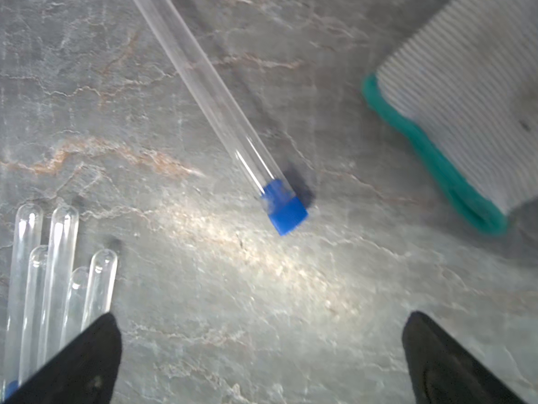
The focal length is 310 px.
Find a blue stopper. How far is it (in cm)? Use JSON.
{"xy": [286, 213], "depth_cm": 13.3}
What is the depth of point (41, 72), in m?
0.180
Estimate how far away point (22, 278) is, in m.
0.215
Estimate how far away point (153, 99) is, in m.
0.158
